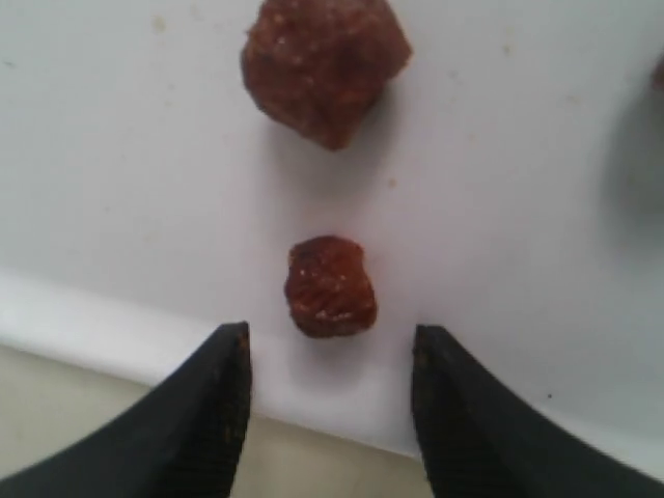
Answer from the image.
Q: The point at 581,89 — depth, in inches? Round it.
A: 4
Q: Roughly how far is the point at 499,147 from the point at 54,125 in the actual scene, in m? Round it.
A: 0.10
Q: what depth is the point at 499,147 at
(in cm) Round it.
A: 10
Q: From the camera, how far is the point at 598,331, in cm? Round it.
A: 11
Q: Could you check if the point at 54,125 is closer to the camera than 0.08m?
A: No.
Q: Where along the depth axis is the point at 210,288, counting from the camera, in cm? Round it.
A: 13
